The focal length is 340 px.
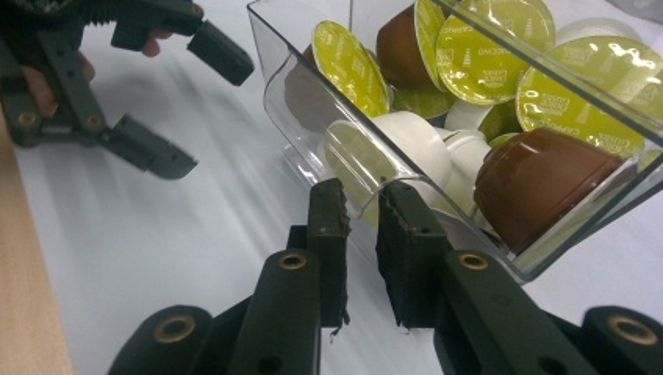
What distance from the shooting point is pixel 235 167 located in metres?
0.224

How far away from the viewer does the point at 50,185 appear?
0.718 feet

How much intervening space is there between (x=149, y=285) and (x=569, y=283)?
23.0cm

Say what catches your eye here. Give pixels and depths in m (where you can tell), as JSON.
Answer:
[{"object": "brown capsule", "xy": [538, 183], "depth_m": 0.097}, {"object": "white capsule", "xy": [410, 149]}, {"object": "clear box", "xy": [313, 110]}]

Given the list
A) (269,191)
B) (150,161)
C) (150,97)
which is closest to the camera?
(150,161)

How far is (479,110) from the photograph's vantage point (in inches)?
6.30

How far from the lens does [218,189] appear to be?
0.705ft

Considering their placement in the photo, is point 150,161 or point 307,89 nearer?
point 307,89

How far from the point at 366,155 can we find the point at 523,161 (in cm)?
4.8

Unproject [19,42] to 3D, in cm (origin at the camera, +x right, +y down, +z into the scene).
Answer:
(-14.5, -6.8, 15.8)

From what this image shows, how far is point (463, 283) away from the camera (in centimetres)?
6.4

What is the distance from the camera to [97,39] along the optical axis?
30.1 centimetres

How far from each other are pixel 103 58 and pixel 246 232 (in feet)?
0.708

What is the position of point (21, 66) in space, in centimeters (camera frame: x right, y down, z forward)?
(-14.1, -5.6, 15.4)

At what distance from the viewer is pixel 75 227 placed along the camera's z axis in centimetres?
20.2

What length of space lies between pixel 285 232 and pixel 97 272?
0.348 feet

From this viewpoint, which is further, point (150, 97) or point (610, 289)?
point (150, 97)

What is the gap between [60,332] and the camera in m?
0.182
